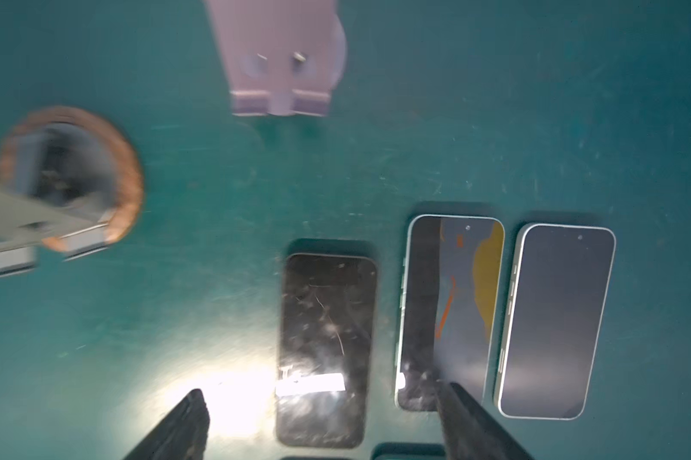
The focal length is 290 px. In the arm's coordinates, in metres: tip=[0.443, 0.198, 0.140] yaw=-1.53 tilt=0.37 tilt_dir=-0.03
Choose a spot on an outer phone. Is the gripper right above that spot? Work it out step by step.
Outer phone: pixel (564, 256)
Where the gripper would land: (311, 290)
Offset right in the image: about 0.193 m
Offset up in the image: about 0.022 m
Image right, in the arm's axes = (cos(yaw), sin(yaw)) = (cos(-1.53), sin(-1.53)) = (0.041, -0.999)
Image up, in the arm's axes = (-sin(yaw), cos(yaw)) = (0.999, 0.041)
Move = offset right * image right + offset up * image up = 0.193 * (0.041, -0.999) + 0.022 * (0.999, 0.041) = (0.030, -0.192) m
Target = tip + move = (0.443, 0.198) + (0.030, -0.192) = (0.473, 0.006) m
Distance to move = sqrt(0.030^2 + (-0.192)^2) = 0.194 m
Lined up (within 0.02 m)? 0.194 >= 0.02, so no
